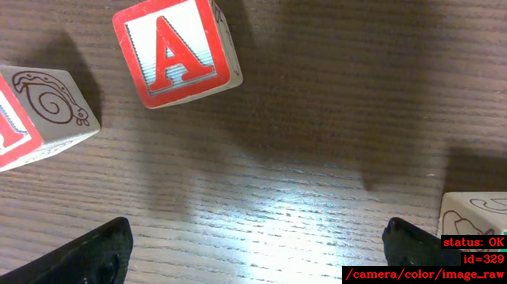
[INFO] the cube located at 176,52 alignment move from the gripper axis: Left 0.02 m and up 0.06 m.
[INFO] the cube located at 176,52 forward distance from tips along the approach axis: 0.01 m.
